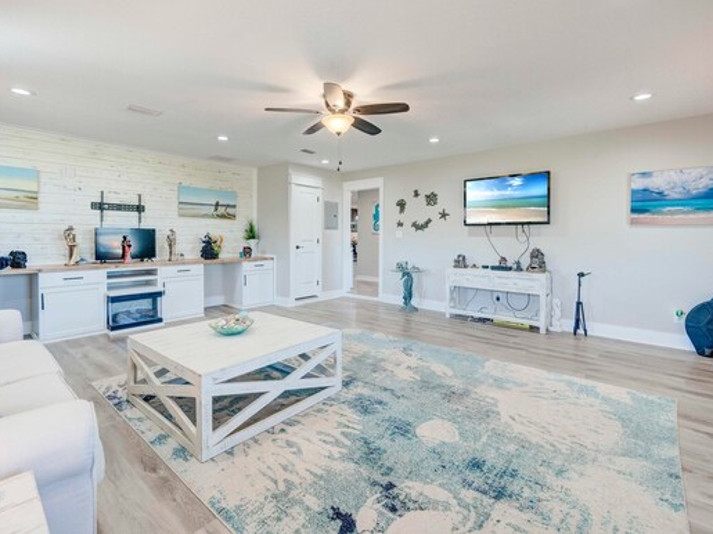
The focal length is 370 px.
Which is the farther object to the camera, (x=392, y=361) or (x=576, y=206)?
(x=576, y=206)

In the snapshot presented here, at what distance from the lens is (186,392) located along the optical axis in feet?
6.87

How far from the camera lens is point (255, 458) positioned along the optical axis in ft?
6.65

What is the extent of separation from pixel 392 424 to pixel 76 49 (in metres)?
3.31

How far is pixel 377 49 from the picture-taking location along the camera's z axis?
254 centimetres

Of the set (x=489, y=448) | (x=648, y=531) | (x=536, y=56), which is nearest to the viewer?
(x=648, y=531)

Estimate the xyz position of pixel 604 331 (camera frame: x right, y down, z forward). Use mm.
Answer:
(3001, 780, 4453)

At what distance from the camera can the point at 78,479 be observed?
1.23 metres

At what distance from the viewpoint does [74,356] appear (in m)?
3.70

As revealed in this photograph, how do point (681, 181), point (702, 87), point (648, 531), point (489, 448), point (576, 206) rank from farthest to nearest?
point (576, 206), point (681, 181), point (702, 87), point (489, 448), point (648, 531)

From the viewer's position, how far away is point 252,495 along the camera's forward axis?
1750 millimetres

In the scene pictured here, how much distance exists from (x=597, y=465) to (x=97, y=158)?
240 inches

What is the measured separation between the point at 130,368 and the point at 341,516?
190 centimetres

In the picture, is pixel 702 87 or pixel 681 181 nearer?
pixel 702 87

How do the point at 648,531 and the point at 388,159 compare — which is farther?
the point at 388,159

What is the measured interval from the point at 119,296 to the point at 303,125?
3.03 metres

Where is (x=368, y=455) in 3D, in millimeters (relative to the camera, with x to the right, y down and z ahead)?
(69, 1035, 2031)

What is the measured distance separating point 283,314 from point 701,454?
15.1 ft

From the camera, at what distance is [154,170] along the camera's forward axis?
5485mm

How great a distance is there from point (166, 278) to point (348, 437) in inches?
156

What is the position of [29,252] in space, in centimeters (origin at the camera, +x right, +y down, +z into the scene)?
(-392, -17, 451)

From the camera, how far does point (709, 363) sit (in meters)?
3.51

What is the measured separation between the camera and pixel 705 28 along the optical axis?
2.23m
